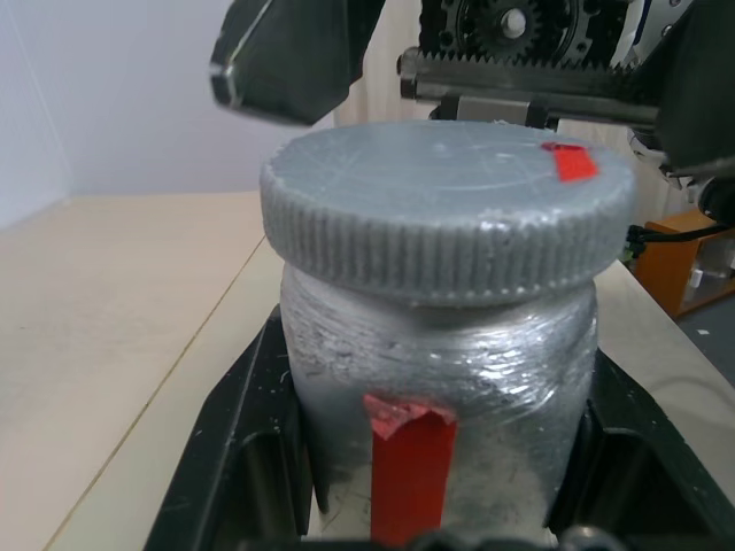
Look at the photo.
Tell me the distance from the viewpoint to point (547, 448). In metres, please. It's roughly 0.059 m from the lens.
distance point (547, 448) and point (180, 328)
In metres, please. The distance is about 0.367 m.
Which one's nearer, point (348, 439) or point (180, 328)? That would be point (348, 439).
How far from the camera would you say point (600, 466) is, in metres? 0.061 m from the camera.
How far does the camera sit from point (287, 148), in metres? That's 0.066 m.
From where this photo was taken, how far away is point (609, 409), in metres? Maybe 0.062 m.
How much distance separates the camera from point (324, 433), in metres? 0.062 m, roughly.
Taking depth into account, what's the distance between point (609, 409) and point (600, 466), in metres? About 0.008 m, straight-line.
